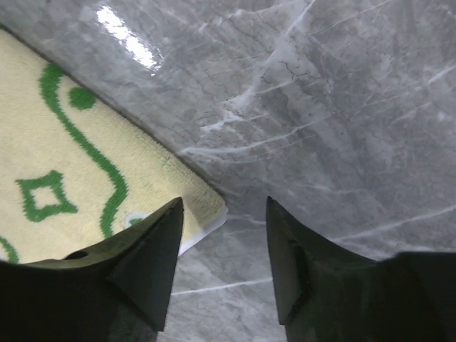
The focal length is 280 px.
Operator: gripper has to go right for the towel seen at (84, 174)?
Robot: No
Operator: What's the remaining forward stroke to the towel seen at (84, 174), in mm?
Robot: Looks like 18 mm.
